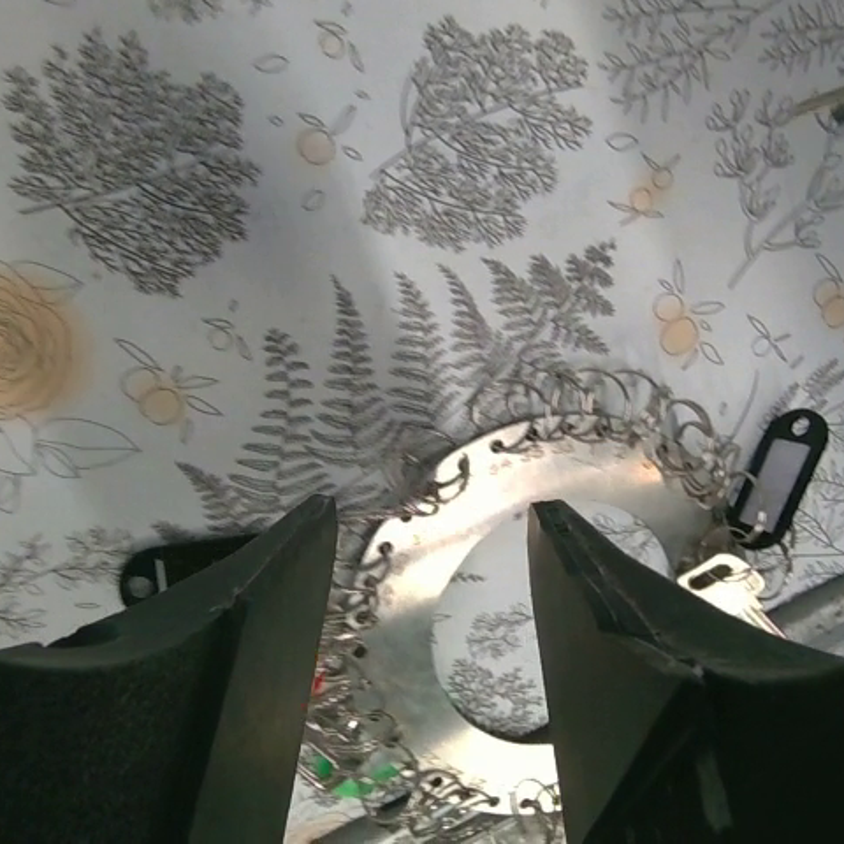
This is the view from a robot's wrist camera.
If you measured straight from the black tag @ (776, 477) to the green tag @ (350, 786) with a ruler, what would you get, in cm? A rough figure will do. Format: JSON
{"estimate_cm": 17}
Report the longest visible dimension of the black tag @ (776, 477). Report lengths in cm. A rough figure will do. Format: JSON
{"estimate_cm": 5}
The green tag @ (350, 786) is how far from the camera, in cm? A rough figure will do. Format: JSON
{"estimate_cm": 22}
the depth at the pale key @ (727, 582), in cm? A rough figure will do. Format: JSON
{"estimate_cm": 22}
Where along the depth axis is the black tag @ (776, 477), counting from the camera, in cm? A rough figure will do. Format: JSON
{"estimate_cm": 22}
